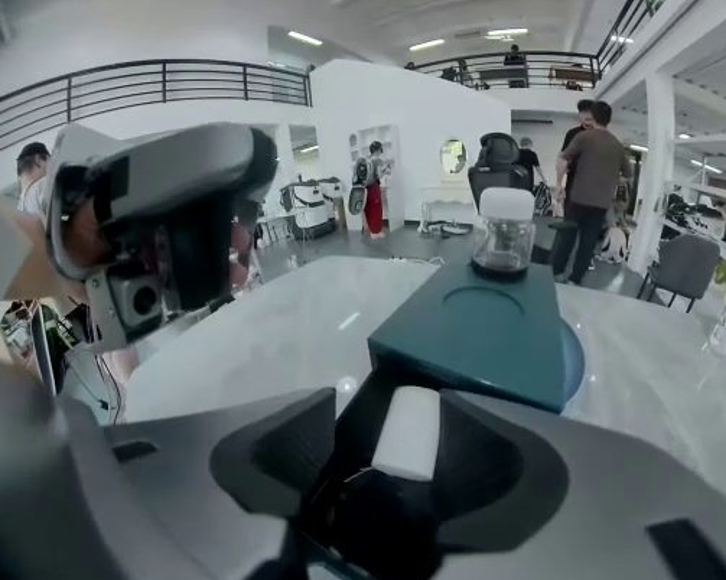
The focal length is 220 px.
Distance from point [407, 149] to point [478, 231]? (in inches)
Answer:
They're about 160.5 in apart.
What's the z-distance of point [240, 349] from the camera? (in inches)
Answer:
About 14.1 in.
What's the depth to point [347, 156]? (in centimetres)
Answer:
Around 415.5 cm.
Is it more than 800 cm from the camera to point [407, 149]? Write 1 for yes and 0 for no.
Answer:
0
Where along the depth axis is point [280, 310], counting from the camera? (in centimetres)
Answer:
I'd estimate 45.8 cm.
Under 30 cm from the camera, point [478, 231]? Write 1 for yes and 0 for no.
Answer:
1
